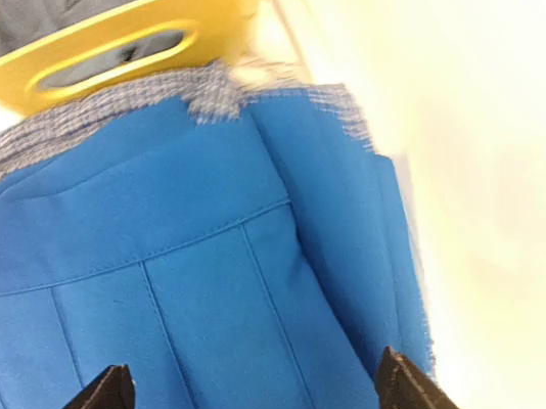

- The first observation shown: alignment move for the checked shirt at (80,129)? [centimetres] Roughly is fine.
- Left by 9 centimeters; up by 5 centimeters.
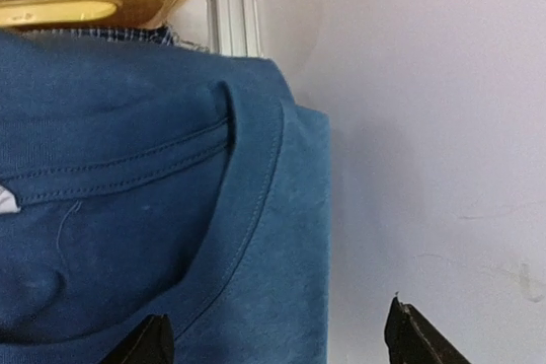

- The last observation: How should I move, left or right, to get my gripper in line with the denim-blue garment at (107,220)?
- Left.
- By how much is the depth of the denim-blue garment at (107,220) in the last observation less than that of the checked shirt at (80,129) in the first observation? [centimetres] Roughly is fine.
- 6 centimeters.
